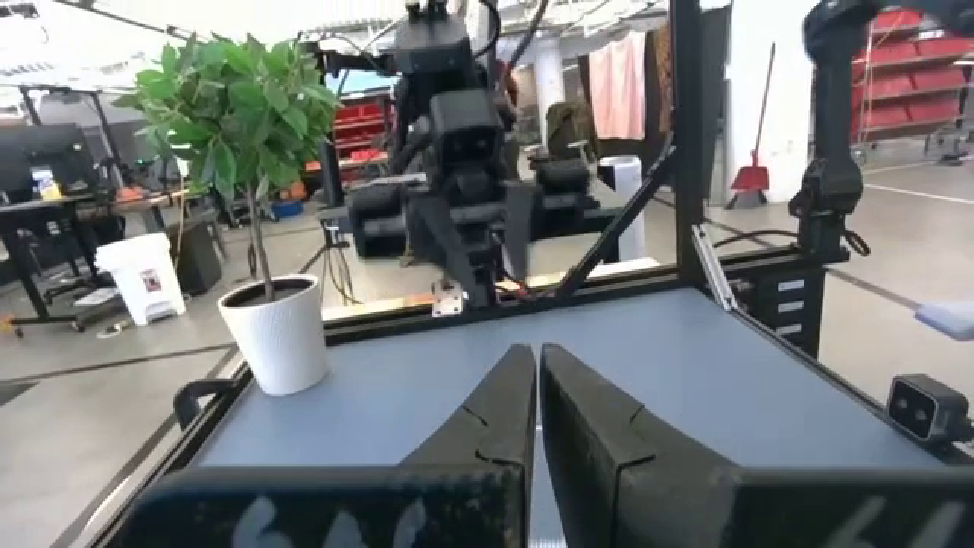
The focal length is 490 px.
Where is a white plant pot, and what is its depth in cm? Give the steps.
Location: (276, 328)
Edges: (240, 345), (321, 327)
Size in the image = sqrt((321 - 240)^2 + (345 - 327)^2) = 83 px
Actual size ≈ 10.4 cm
Distance = focal length * actual size / size in the image = 490 * 10.4 / 83 = 61.4 cm
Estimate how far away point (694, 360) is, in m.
0.62
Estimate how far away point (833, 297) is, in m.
2.55
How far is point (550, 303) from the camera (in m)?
0.82
